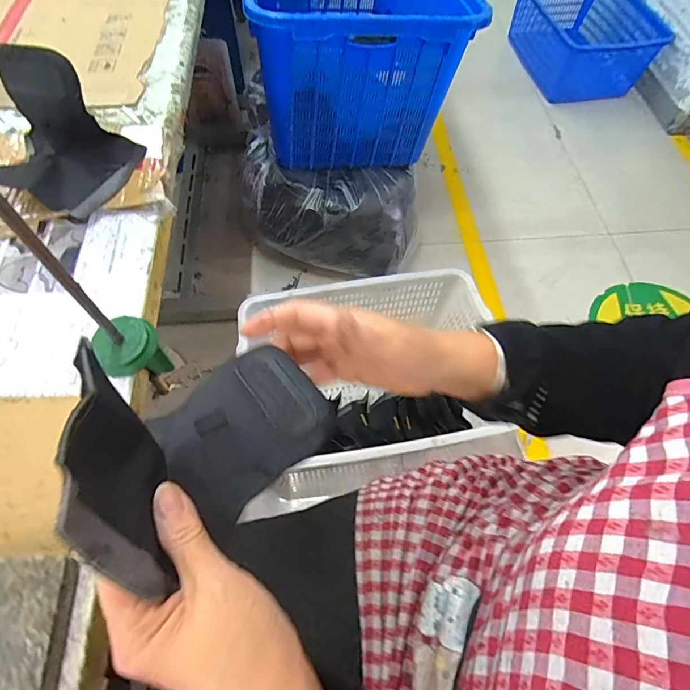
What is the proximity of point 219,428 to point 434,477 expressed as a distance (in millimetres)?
293

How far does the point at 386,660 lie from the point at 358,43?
0.998 metres

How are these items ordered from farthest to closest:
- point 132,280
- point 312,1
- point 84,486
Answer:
1. point 312,1
2. point 132,280
3. point 84,486

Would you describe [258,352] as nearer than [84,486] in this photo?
No

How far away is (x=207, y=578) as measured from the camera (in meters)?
0.224

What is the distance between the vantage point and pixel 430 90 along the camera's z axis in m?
0.980

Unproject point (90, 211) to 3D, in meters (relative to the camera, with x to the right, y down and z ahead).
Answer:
(-0.291, -0.152, 0.462)

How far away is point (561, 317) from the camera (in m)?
1.344

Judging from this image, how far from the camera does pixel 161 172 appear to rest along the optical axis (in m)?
0.506

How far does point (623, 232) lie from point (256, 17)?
1346mm

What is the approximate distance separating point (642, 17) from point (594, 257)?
1132 mm

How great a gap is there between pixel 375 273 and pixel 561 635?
1.139 meters

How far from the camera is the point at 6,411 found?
0.375m

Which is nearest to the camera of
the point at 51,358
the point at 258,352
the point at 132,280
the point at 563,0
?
the point at 258,352

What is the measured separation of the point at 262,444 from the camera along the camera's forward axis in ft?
0.921

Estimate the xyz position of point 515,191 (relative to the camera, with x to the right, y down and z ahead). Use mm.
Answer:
(604, -554, 1543)

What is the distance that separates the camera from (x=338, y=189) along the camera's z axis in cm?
113.9

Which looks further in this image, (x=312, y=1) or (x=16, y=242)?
(x=312, y=1)

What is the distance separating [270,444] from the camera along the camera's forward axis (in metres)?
0.282

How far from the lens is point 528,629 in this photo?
8.83 inches

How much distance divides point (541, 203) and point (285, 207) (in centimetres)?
94.6

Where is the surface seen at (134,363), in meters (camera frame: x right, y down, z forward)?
(-0.202, 0.017, 0.399)

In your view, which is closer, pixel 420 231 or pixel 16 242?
pixel 16 242
